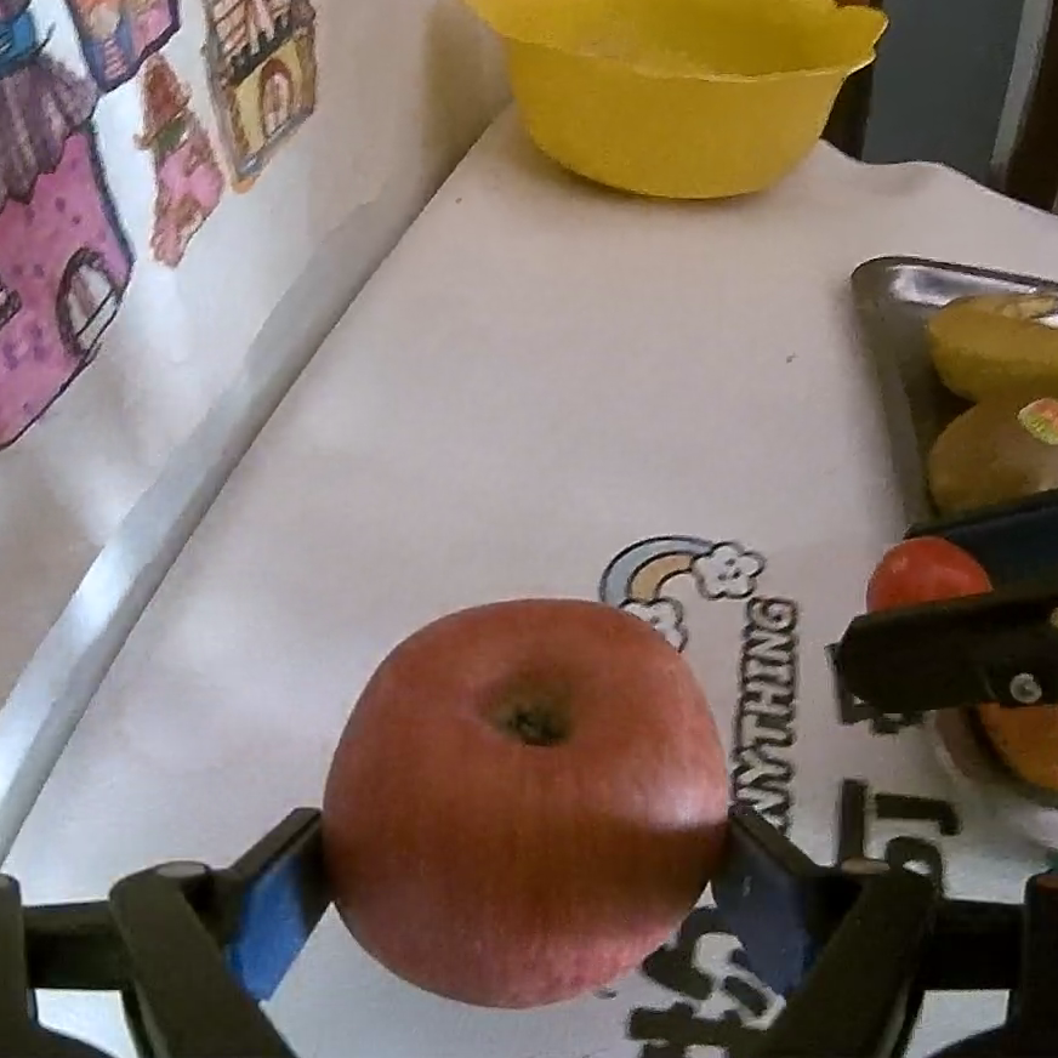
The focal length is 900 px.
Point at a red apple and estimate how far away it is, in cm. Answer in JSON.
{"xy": [524, 788], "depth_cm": 12.2}
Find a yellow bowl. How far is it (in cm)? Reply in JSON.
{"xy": [666, 77], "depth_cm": 33.4}
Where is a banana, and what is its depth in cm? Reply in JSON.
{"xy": [989, 345], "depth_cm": 26.8}
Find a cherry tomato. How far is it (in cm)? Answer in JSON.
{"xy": [928, 569], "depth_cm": 14.3}
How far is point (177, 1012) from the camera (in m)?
0.069
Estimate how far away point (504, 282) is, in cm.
35.8
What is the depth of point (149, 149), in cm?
19.3
